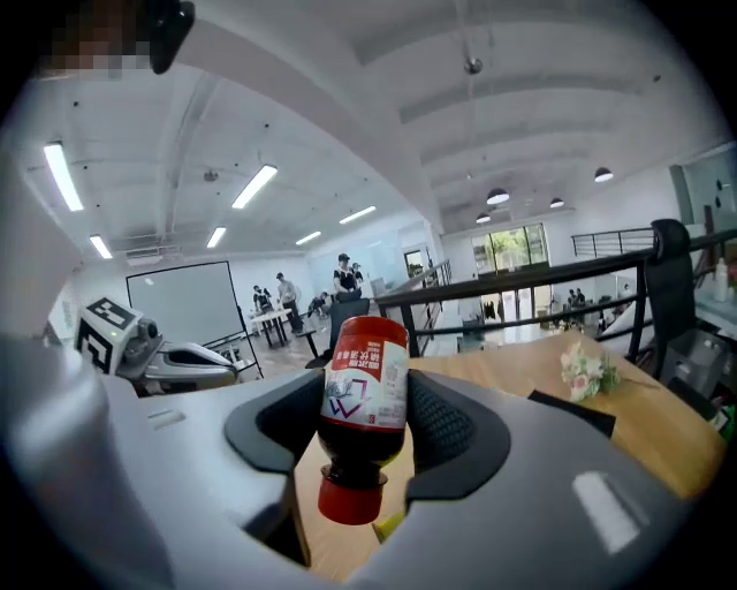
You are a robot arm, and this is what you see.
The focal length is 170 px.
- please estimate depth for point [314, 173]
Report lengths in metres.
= 3.527
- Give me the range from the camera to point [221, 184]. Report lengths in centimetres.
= 265.8
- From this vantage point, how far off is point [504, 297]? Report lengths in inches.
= 275.8
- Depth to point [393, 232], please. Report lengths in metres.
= 5.479
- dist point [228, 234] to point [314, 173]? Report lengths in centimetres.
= 377.4
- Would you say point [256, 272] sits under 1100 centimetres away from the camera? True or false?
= true
